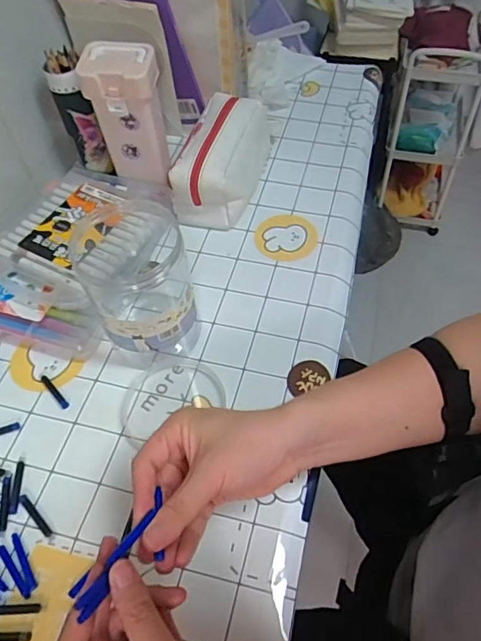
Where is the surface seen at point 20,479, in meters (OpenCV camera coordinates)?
(-0.203, 0.147, 0.485)

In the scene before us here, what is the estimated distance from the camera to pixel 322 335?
566 millimetres

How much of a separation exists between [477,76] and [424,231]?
53.0 cm

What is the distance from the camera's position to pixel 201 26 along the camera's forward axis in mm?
652

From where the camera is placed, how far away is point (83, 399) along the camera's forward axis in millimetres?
531

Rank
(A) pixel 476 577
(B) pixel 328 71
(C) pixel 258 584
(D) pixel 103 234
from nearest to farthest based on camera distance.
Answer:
(A) pixel 476 577 < (C) pixel 258 584 < (D) pixel 103 234 < (B) pixel 328 71

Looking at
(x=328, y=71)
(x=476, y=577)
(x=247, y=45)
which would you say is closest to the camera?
(x=476, y=577)

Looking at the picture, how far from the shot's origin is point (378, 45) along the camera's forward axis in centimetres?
128.2

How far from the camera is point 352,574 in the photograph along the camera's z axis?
1109 millimetres

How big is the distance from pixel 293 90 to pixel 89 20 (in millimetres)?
348

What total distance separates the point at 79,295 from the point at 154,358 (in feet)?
0.344

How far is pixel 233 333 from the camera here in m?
0.570

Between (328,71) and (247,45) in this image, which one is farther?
(328,71)

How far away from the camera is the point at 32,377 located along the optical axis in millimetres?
546

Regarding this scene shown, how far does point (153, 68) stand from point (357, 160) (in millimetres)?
319

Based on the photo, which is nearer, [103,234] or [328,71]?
[103,234]

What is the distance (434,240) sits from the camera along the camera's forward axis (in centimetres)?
168.6

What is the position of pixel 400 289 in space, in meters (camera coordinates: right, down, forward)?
(0.530, -0.103, 1.649)

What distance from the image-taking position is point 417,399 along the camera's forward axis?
1.341ft

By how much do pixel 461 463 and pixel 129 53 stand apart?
560 millimetres

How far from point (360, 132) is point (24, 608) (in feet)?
2.405

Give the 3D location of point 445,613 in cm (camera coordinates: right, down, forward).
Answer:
(16.2, 23.1, 39.7)

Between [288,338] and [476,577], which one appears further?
[288,338]
